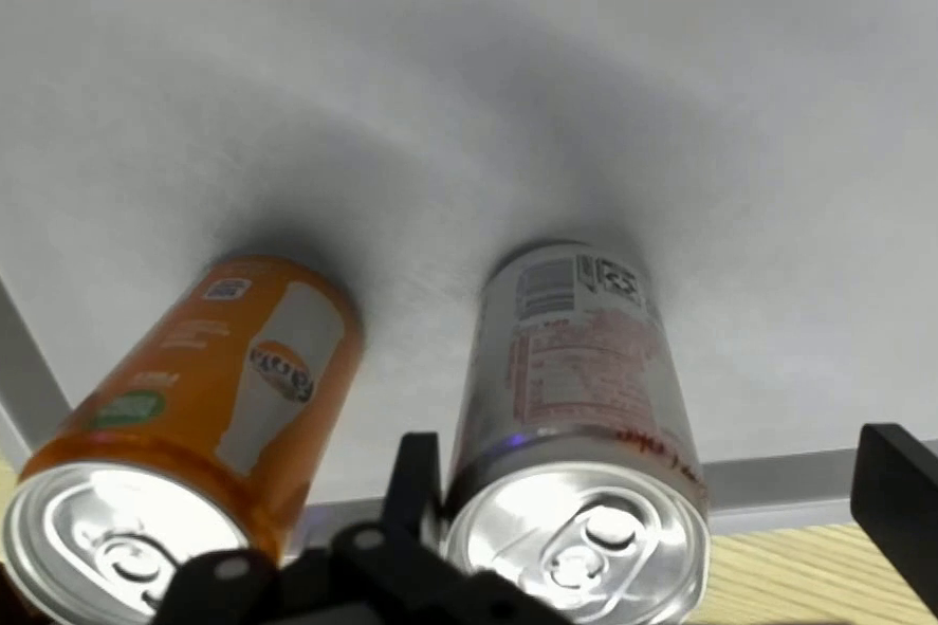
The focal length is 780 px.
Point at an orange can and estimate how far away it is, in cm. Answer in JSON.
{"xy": [169, 477], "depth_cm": 15.0}
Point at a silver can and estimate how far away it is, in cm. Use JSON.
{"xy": [577, 493], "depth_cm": 14.7}
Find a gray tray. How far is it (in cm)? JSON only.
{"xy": [874, 165], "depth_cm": 21.3}
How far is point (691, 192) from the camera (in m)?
0.22
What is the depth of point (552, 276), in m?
0.21
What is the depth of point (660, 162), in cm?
21.5
